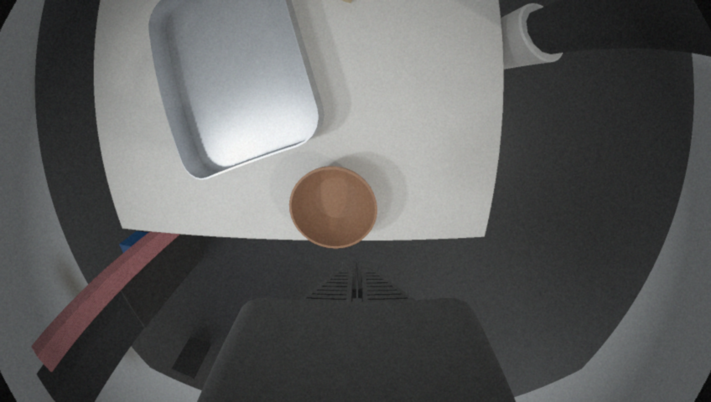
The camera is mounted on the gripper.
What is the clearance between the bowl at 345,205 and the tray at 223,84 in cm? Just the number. 3.3
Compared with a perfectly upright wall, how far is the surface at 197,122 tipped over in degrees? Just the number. 90
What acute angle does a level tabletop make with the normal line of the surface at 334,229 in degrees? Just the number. 37
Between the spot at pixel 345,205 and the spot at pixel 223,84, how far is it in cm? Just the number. 24.5
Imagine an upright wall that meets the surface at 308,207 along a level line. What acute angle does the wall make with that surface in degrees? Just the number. 43
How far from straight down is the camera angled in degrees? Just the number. 23
